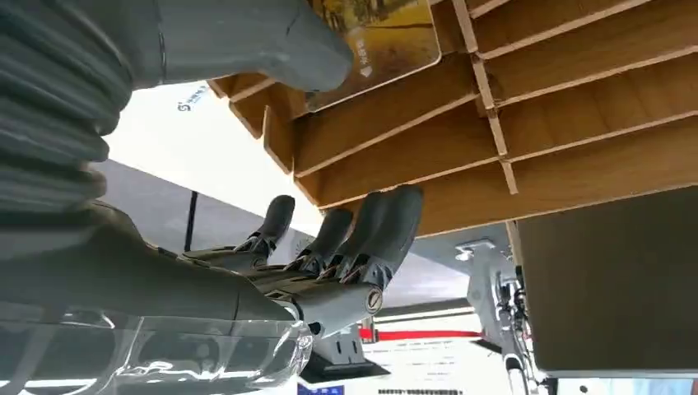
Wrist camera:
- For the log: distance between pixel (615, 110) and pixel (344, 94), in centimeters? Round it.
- 11 cm
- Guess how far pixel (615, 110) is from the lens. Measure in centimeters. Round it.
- 15 cm
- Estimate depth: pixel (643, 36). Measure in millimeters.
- 128 mm
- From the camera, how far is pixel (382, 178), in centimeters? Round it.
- 19 cm
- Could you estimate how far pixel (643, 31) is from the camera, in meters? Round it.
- 0.13 m
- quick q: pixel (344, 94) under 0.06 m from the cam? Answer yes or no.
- no
